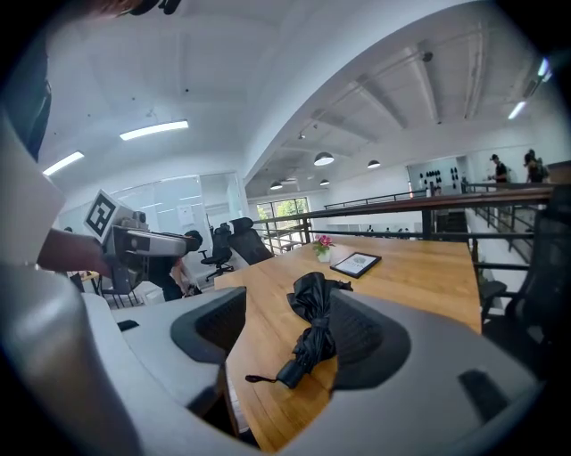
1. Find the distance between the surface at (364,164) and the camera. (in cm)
Around 531.3 centimeters.
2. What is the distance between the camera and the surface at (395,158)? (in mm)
Roughly 4265 millimeters.
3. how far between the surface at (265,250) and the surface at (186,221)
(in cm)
Around 227.6 centimeters.
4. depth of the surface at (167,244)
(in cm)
15.4 centimeters or so.
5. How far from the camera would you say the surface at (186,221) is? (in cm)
About 265.3 centimeters from the camera.
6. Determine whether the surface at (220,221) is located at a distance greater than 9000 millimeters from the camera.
No.
